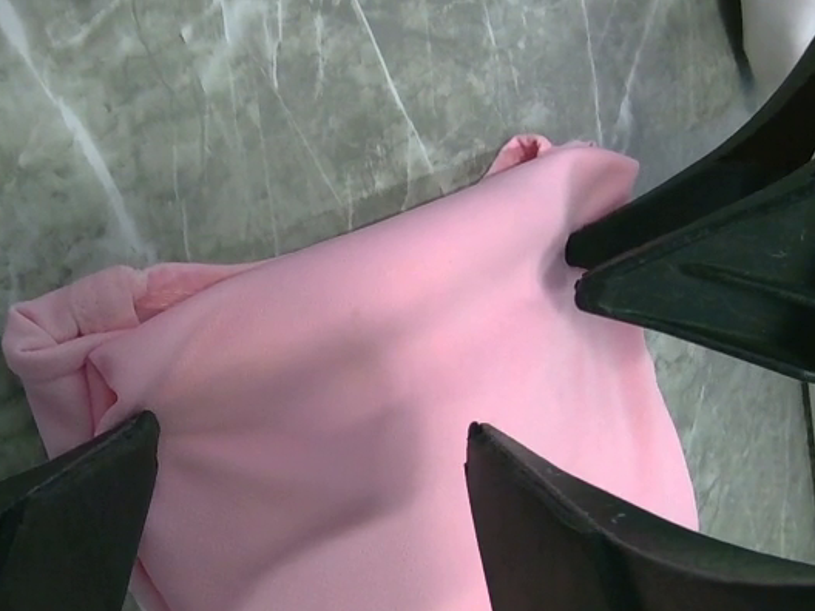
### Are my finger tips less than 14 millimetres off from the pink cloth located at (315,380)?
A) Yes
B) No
B

